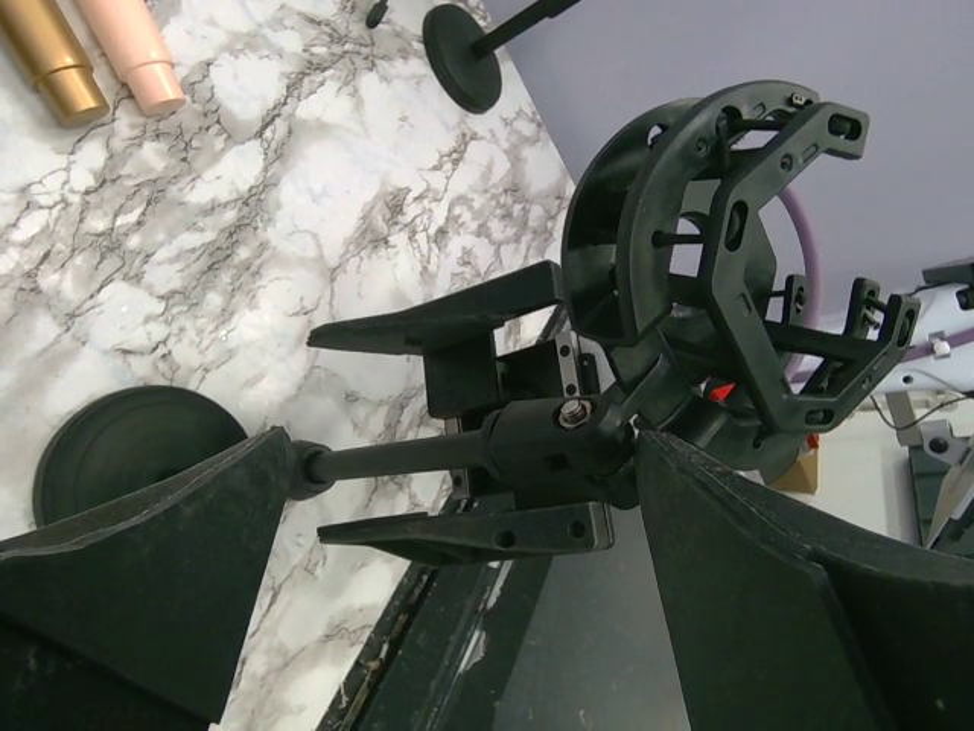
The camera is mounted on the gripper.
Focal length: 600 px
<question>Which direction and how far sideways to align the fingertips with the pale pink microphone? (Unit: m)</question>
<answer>For the pale pink microphone: 0.195 m to the left.</answer>
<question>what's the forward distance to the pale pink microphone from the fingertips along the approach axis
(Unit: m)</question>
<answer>Around 0.272 m forward.</answer>
